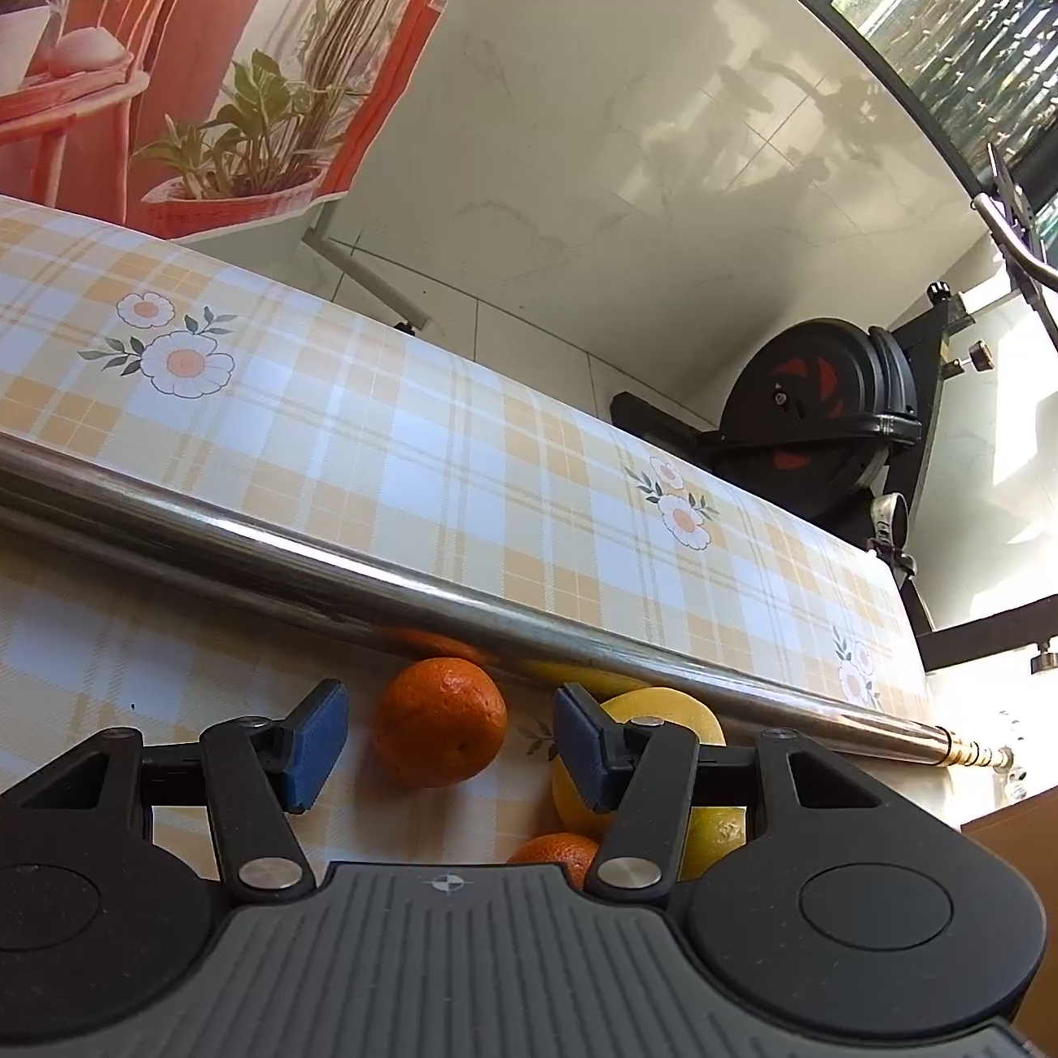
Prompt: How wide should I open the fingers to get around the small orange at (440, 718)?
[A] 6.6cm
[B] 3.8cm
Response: B

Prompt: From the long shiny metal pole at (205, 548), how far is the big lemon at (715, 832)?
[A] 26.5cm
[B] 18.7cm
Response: B

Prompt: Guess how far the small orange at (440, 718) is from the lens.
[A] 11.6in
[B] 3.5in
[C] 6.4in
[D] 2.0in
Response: C

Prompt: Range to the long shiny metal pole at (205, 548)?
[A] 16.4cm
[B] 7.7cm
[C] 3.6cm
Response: A

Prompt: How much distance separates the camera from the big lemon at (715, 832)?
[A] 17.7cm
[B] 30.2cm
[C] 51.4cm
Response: A

